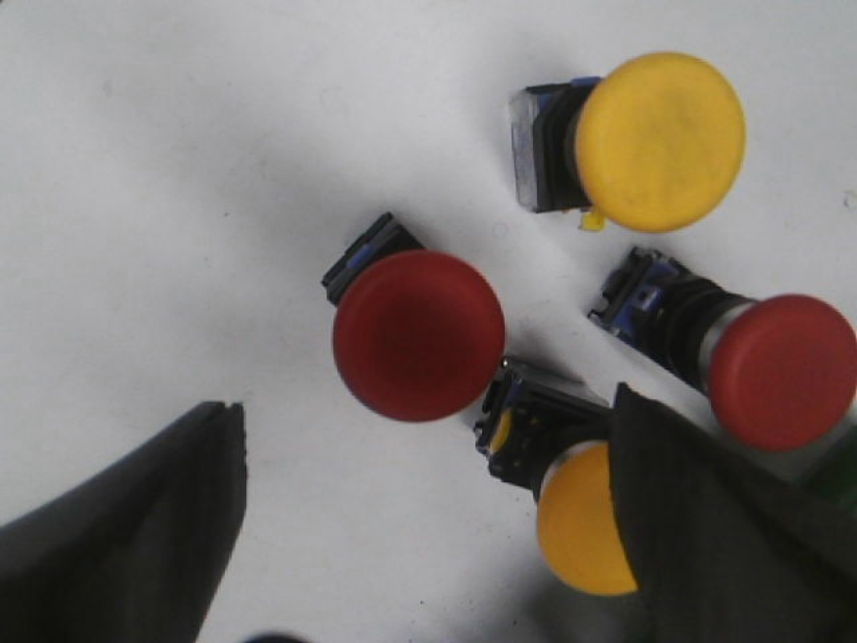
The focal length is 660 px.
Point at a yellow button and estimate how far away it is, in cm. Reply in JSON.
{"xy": [659, 141], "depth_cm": 14.2}
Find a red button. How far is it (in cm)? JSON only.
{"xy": [784, 361], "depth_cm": 15.7}
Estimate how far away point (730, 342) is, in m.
0.156
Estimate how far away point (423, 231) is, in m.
0.215
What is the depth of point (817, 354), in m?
0.158
